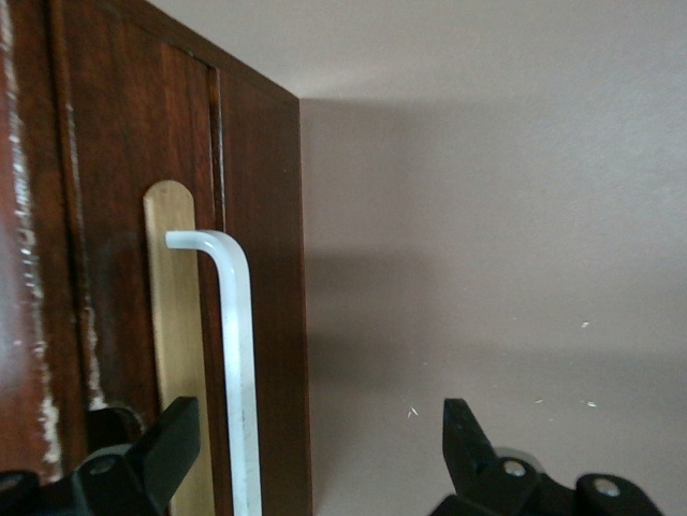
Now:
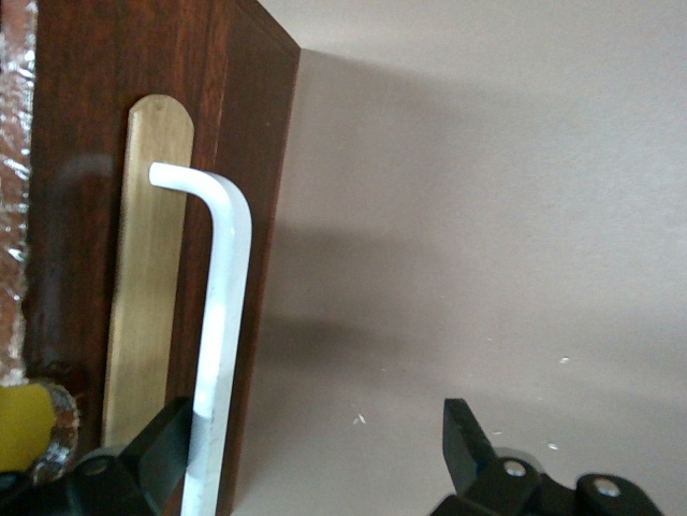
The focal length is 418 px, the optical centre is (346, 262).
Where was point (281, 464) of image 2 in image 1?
[350, 466]
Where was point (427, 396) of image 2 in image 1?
[471, 379]
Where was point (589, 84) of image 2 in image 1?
[556, 80]
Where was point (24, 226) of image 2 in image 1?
moved
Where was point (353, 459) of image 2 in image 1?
[414, 449]
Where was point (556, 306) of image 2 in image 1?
[568, 278]
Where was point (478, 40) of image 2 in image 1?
[451, 61]
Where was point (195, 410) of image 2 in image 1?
moved
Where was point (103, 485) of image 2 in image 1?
on the gripper
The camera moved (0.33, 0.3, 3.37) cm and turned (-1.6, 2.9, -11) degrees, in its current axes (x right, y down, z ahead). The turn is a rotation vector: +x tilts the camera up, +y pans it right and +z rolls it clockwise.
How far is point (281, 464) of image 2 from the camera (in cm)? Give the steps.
In image 1: (350, 466)
Lens distortion: small
Corrected for the turn = (350, 466) rotated by (1.6, -2.9, 11) degrees = (292, 447)
Parallax in y = 447 − 464 = -17 px
Pixels from centre = 447 − 262 = 185 px
Depth = (focal length × move down − pixels from centre × move ahead) ÷ parallax = (418 × 0.3 − 185 × 3.37) ÷ (-17) = (125.4 − 623.45) ÷ (-17) = -498.05 ÷ (-17) = 29.3 cm
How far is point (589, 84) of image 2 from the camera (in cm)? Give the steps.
In image 1: (556, 80)
Lens distortion: small
Corrected for the turn = (556, 80) rotated by (1.6, -2.9, 11) degrees = (564, 112)
Parallax in y = 112 − 84 = 28 px
Pixels from centre = 112 − 262 = -150 px
Depth = (focal length × move down − pixels from centre × move ahead) ÷ parallax = (418 × 0.3 − (-150) × 3.37) ÷ 28 = (125.4 − (-505.5)) ÷ 28 = 630.9 ÷ 28 = 22.5 cm
